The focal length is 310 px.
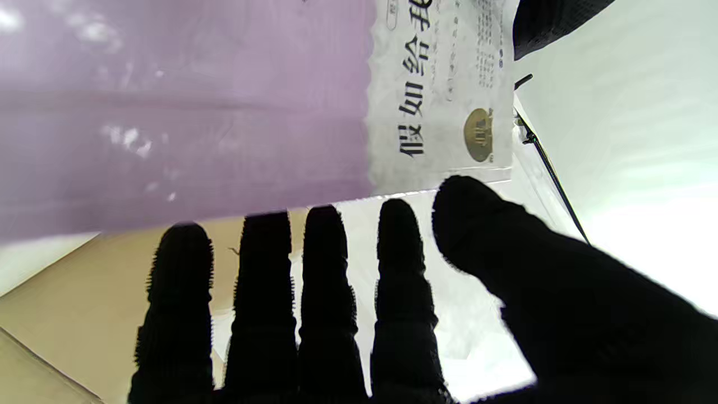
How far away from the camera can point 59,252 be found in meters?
0.385

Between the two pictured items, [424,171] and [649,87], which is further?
[649,87]

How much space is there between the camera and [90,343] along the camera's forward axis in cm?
37.8

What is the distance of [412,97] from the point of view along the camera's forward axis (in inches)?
4.82

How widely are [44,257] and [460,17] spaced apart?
50.9 cm

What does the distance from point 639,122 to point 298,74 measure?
1.300m

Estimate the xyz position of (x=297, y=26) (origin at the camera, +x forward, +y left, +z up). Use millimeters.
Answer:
(89, 14, 51)

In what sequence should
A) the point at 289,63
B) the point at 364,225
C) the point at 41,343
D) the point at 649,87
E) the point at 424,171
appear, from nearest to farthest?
1. the point at 289,63
2. the point at 424,171
3. the point at 41,343
4. the point at 364,225
5. the point at 649,87

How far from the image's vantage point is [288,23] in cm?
8.7

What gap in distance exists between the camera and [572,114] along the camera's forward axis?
1.044m

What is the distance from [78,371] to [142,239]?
171mm

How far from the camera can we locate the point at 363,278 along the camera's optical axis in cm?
58.3

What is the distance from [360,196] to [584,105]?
4.076ft

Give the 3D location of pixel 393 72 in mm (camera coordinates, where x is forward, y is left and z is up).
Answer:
(115, -17, 48)

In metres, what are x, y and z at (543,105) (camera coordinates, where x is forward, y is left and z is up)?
(1.071, -0.689, 0.337)

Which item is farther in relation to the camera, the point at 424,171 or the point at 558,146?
the point at 558,146

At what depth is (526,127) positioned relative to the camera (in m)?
1.028

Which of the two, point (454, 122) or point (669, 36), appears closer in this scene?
point (454, 122)

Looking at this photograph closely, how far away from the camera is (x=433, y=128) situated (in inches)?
5.22

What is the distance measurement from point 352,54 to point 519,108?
3.898 ft

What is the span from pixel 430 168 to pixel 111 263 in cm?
45.9

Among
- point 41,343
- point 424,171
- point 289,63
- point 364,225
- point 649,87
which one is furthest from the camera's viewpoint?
point 649,87

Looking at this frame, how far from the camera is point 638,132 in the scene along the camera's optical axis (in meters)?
0.975
